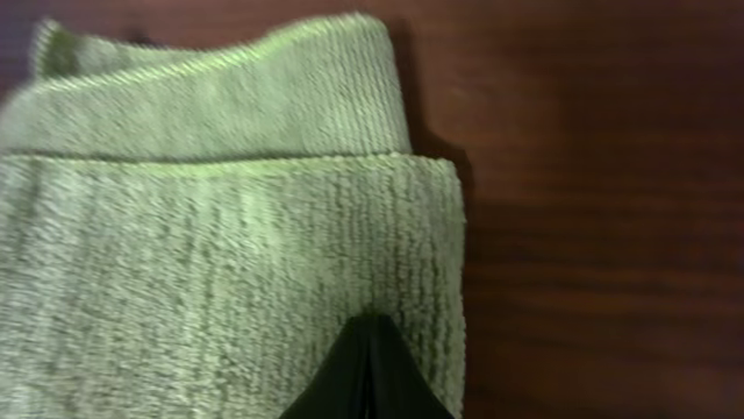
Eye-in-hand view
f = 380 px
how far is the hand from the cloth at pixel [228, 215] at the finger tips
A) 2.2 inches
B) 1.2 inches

A

